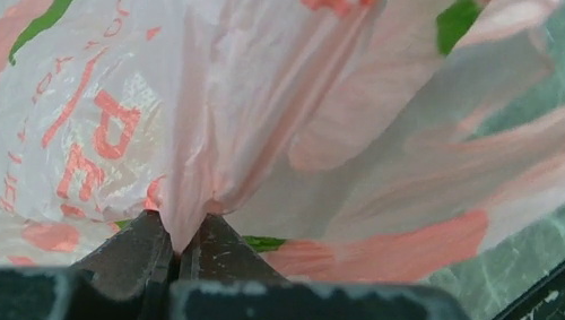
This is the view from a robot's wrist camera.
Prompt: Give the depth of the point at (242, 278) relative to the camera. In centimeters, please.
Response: approximately 7.7 cm

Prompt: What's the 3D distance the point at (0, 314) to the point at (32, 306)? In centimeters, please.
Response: approximately 0.2 cm

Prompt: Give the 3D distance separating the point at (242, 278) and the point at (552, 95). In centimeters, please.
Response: approximately 37.5 cm

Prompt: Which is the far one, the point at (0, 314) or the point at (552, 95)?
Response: the point at (552, 95)

